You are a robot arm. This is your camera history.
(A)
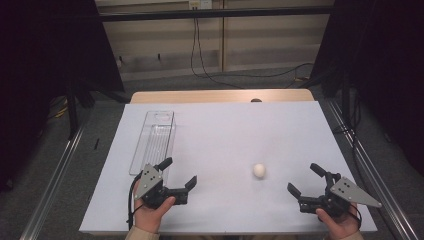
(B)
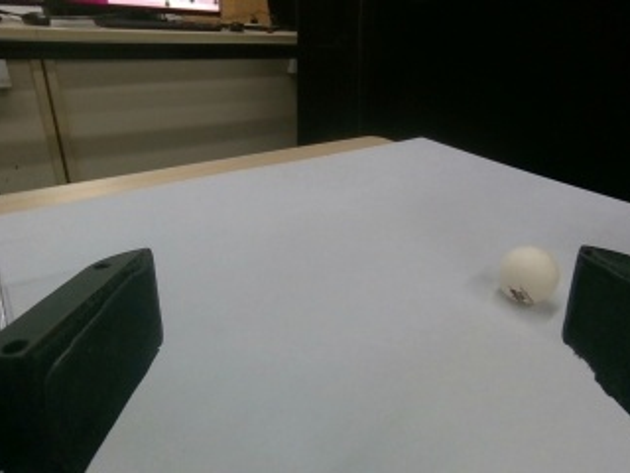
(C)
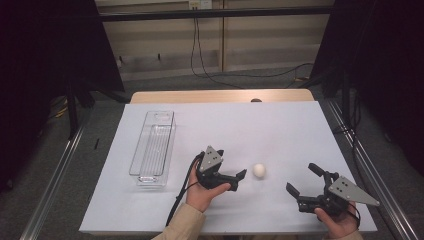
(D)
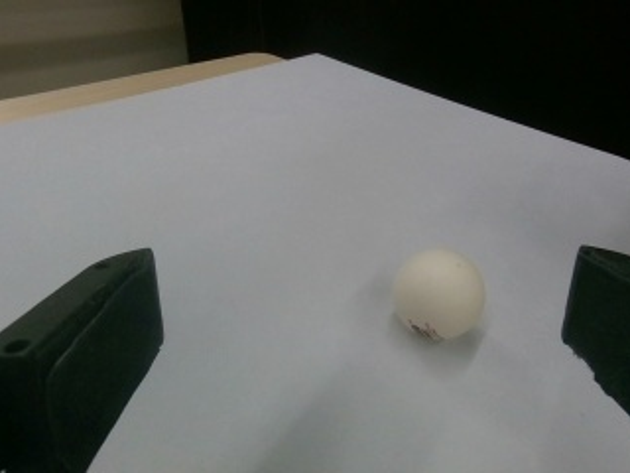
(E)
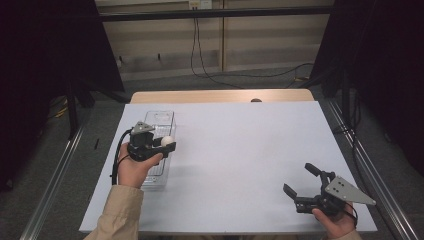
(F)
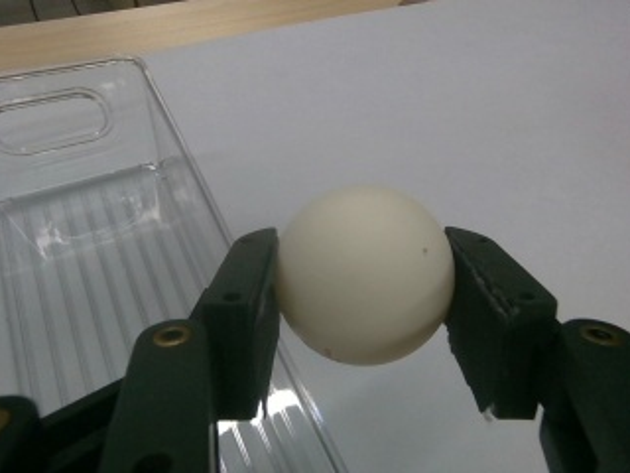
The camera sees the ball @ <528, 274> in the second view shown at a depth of twenty-eight centimetres.
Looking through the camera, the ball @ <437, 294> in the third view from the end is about seventeen centimetres away.
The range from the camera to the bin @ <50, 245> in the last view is twenty-three centimetres.
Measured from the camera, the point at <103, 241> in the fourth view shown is twenty-three centimetres away.
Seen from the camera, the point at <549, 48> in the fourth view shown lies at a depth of sixty-nine centimetres.
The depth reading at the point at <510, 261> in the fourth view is twenty-five centimetres.
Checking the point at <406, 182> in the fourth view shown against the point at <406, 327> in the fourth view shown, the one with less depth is the point at <406, 327> in the fourth view shown.
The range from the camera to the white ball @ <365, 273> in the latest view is seven centimetres.
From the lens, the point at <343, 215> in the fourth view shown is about twenty-seven centimetres away.
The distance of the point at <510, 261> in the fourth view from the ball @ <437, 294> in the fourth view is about ten centimetres.
